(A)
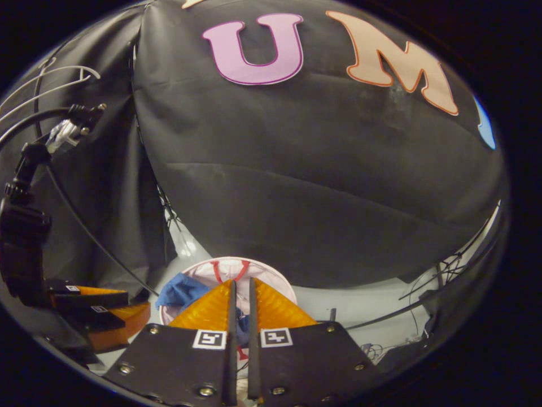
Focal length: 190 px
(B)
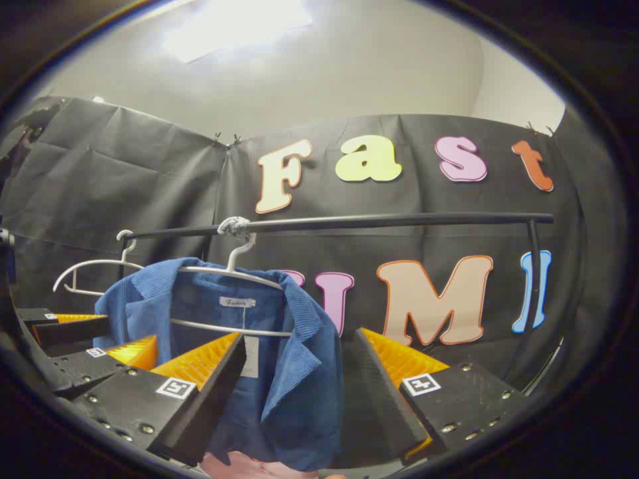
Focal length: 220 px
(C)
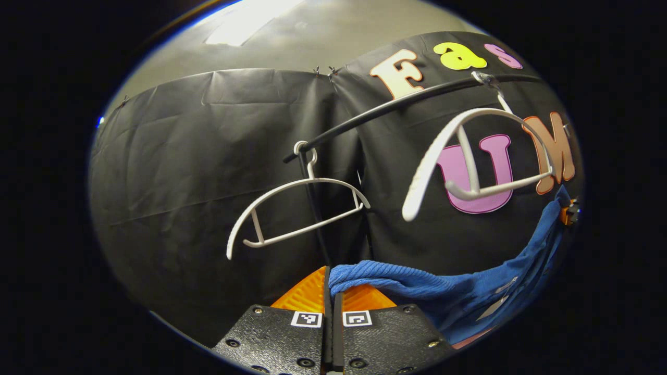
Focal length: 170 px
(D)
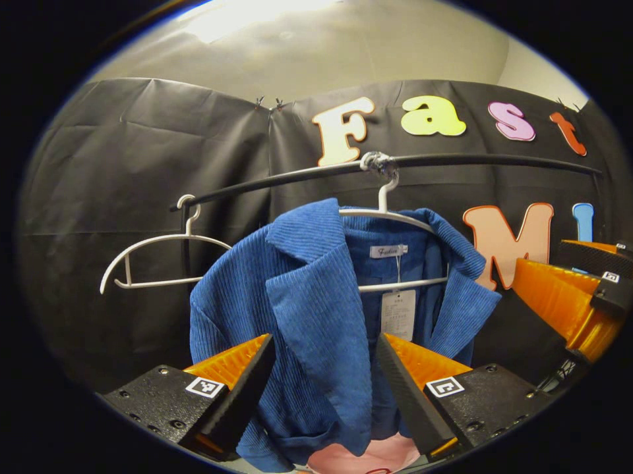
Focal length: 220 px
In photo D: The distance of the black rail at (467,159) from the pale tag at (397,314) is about 26.5 cm.
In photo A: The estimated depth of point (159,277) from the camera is 67.0 cm.
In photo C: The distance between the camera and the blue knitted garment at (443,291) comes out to 9.9 cm.
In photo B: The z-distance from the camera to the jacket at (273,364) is 27.0 cm.
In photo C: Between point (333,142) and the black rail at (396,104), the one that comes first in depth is the black rail at (396,104).
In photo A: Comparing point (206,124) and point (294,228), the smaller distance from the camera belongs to point (206,124).
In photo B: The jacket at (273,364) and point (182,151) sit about 105.0 cm from each other.
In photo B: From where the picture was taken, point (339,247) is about 65.2 cm away.
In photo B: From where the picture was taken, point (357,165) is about 75.8 cm away.
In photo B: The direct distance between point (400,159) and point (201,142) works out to 99.1 cm.
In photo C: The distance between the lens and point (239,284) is 34.2 cm.
